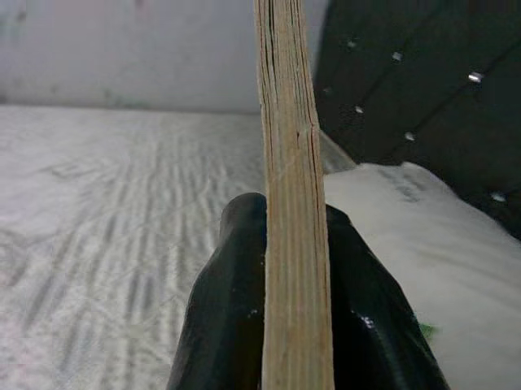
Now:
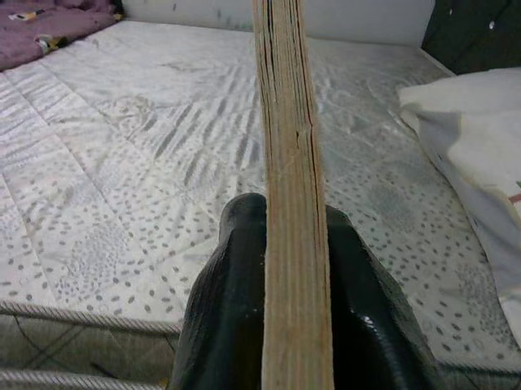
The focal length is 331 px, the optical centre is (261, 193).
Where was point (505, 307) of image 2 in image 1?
out of view
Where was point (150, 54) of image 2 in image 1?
[24, 156]
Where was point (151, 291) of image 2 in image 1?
out of view
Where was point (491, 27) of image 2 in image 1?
[361, 111]
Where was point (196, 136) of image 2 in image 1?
[78, 284]
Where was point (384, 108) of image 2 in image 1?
hidden
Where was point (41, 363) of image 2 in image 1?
out of view
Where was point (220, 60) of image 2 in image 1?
[109, 156]
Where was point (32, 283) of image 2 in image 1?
out of view
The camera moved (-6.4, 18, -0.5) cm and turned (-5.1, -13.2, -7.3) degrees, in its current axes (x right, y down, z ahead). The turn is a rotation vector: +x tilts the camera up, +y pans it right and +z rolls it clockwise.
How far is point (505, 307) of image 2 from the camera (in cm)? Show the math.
Same point in image 1: out of view, so can't triangulate
Estimated depth ≈ 36.9 cm
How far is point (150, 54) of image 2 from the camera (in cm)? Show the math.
Same point in image 1: (24, 156)
Lens distortion: small
Without the rotation = (24, 156) rotated by (5.1, 13.2, 7.3) degrees = (129, 110)
Shift in y = 110 - 54 = 56 px
Pixels from centre = 110 - 193 = -83 px
Depth = (focal length * move down - pixels from centre * move ahead) / shift = (331 * 18 - (-83) * (-0.5)) / 56 = (5958 - 41.5) / 56 = 5916.5 / 56 = 105.7 cm
